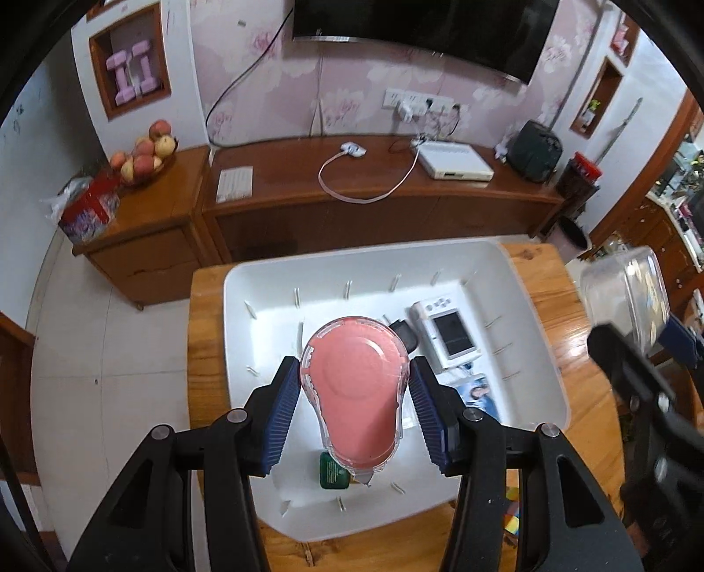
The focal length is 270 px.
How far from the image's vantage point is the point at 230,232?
871 mm

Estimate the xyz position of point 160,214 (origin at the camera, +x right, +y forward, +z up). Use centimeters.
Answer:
(-52.6, 58.3, 21.9)

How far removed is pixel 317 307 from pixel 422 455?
8.09 inches

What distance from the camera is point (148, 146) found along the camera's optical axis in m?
0.563

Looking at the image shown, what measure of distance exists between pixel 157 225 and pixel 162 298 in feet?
1.439

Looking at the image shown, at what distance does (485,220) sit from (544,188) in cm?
45.8

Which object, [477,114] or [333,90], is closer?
[333,90]

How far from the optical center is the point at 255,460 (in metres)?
0.061

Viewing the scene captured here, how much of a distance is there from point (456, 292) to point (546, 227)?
4.736 ft

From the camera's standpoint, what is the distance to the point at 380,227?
3.414 ft

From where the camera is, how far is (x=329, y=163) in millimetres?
905

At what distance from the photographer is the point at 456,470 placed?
0.060 m

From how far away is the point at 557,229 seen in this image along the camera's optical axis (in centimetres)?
111.6

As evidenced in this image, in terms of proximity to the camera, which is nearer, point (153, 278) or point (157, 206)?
point (157, 206)

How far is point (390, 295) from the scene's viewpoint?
333mm

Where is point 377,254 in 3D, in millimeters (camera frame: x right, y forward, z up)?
(25, 267, 40)

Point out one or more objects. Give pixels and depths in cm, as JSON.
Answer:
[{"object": "white tray", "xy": [541, 334], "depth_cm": 23.9}]

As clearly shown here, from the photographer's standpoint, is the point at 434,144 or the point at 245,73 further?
the point at 434,144
